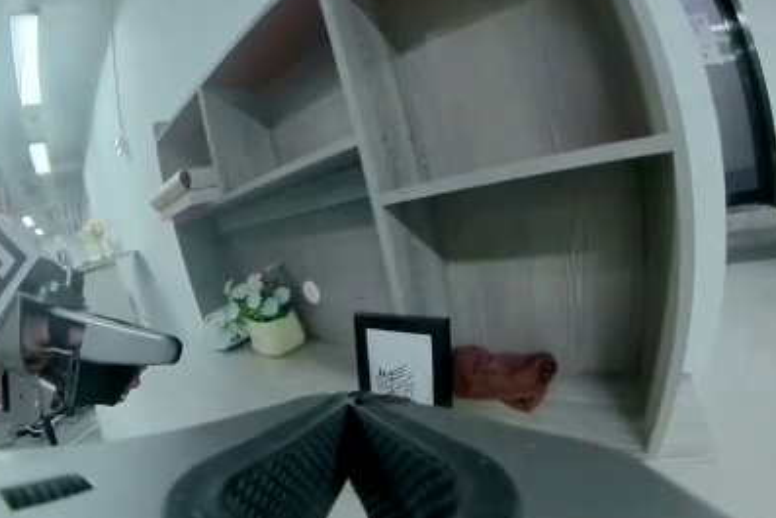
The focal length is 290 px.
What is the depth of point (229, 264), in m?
0.802
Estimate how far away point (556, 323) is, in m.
0.325
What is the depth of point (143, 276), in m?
1.776
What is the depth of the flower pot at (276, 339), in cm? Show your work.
True size ~ 11.6 cm
Edge pixels: (252, 341), (304, 329)
Size in the image = sqrt((304 - 252)**2 + (341 - 329)**2) = 53 px
Depth = focal length * true size / size in the image = 290 * 11.6 / 53 = 63.5 cm
